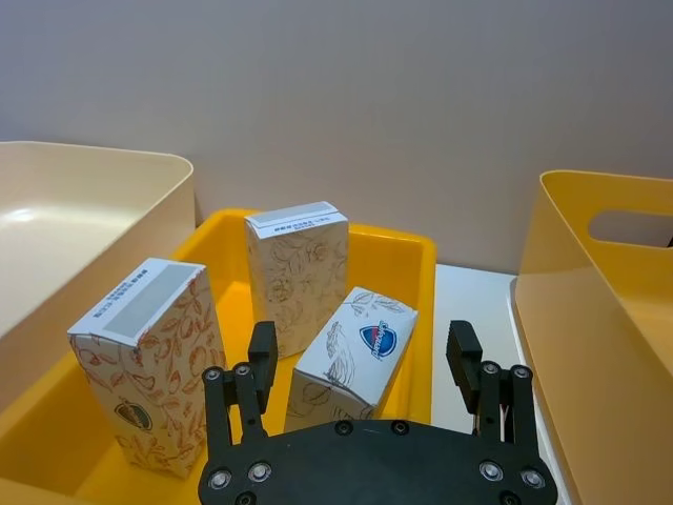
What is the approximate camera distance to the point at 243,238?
34.4cm

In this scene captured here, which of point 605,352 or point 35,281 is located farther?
point 35,281

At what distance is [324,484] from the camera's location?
0.349 feet

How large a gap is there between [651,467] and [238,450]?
6.50 inches

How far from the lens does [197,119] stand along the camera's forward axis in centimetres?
39.8

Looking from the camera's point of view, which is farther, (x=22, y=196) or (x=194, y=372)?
(x=22, y=196)

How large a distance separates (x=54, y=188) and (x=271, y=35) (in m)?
0.302

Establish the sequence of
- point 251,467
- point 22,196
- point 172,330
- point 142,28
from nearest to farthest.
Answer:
1. point 251,467
2. point 172,330
3. point 142,28
4. point 22,196

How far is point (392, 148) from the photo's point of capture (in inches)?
14.74

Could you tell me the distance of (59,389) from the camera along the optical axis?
7.50 inches

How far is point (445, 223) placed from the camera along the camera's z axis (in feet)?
1.322

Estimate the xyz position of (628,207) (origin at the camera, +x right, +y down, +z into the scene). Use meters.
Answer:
(0.238, -0.037, 0.336)

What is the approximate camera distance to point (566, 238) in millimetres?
250

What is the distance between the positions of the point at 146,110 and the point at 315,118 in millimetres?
172

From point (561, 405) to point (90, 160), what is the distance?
1.565 feet

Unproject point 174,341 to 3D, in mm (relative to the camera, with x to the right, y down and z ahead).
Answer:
(-77, 42, 194)

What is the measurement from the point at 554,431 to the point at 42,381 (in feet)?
0.937

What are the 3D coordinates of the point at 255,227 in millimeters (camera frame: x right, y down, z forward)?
(-51, -15, 253)

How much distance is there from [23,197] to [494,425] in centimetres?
52.7

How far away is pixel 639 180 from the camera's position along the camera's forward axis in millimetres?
326

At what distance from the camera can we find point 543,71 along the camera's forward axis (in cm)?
31.8

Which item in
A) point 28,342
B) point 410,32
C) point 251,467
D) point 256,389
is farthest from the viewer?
point 410,32

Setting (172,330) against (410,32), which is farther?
(410,32)
